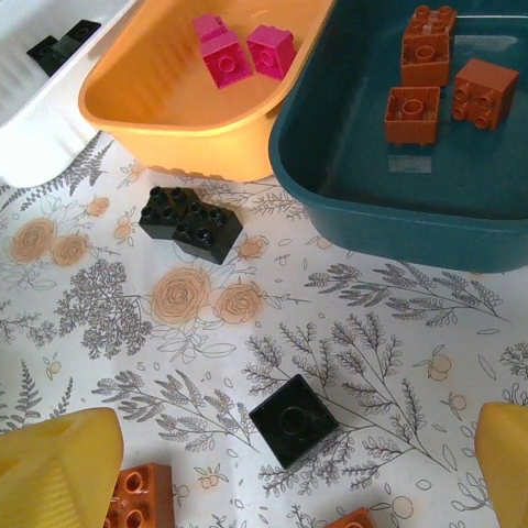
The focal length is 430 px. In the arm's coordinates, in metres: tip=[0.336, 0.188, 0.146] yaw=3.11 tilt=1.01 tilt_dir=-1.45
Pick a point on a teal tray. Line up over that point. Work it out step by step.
Teal tray: pixel (444, 220)
Going straight down, the gripper lands at: (362, 480)
Offset right in the picture ≈ 0.051 m
Offset up in the picture ≈ 0.093 m
Picture right, in the arm's axes = (cos(yaw), sin(yaw)) = (cos(3.11), sin(3.11)) = (-1.000, 0.032)
Picture up, in the arm's axes = (-sin(yaw), cos(yaw)) = (-0.032, -1.000)
Move = offset right × picture right + offset up × picture up = 0.051 × (-1.000, 0.032) + 0.093 × (-0.032, -1.000) = (-0.054, -0.091) m
Goal = tip + move = (0.336, 0.188) + (-0.054, -0.091) = (0.282, 0.097) m
Distance to move = √((-0.054)² + (-0.091)²) = 0.106 m
Lined up before moving (within 0.02 m)? 0.106 ≥ 0.02, so no
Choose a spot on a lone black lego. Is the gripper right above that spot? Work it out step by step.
Lone black lego: pixel (293, 420)
Going straight down, the gripper lands at: (362, 480)
Offset right in the picture ≈ -0.028 m
Offset up in the picture ≈ 0.025 m
Picture right, in the arm's axes = (cos(yaw), sin(yaw)) = (cos(3.11), sin(3.11)) = (-1.000, 0.032)
Picture up, in the arm's axes = (-sin(yaw), cos(yaw)) = (-0.032, -1.000)
Move = offset right × picture right + offset up × picture up = -0.028 × (-1.000, 0.032) + 0.025 × (-0.032, -1.000) = (0.027, -0.026) m
Goal = tip + move = (0.336, 0.188) + (0.027, -0.026) = (0.363, 0.162) m
Distance to move = √(0.027² + (-0.026)²) = 0.037 m
Lined up (within 0.02 m)? 0.037 ≥ 0.02, so no
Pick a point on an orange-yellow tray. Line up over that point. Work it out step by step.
Orange-yellow tray: pixel (158, 99)
Going straight down, the gripper lands at: (362, 480)
Offset right in the picture ≈ -0.138 m
Offset up in the picture ≈ 0.288 m
Picture right, in the arm's axes = (cos(yaw), sin(yaw)) = (cos(3.11), sin(3.11)) = (-1.000, 0.032)
Picture up, in the arm's axes = (-sin(yaw), cos(yaw)) = (-0.032, -1.000)
Move = offset right × picture right + offset up × picture up = -0.138 × (-1.000, 0.032) + 0.288 × (-0.032, -1.000) = (0.129, -0.292) m
Goal = tip + move = (0.336, 0.188) + (0.129, -0.292) = (0.465, -0.104) m
Distance to move = √(0.129² + (-0.292)²) = 0.319 m
Lined up before moving (within 0.02 m)? 0.319 ≥ 0.02, so no
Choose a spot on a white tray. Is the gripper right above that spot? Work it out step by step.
White tray: pixel (4, 132)
Going straight down, the gripper lands at: (362, 480)
Offset right in the picture ≈ -0.221 m
Offset up in the picture ≈ 0.220 m
Picture right, in the arm's axes = (cos(yaw), sin(yaw)) = (cos(3.11), sin(3.11)) = (-1.000, 0.032)
Picture up, in the arm's axes = (-sin(yaw), cos(yaw)) = (-0.032, -1.000)
Move = offset right × picture right + offset up × picture up = -0.221 × (-1.000, 0.032) + 0.220 × (-0.032, -1.000) = (0.214, -0.227) m
Goal = tip + move = (0.336, 0.188) + (0.214, -0.227) = (0.550, -0.039) m
Distance to move = √(0.214² + (-0.227)²) = 0.312 m
Lined up (within 0.02 m)? 0.312 ≥ 0.02, so no
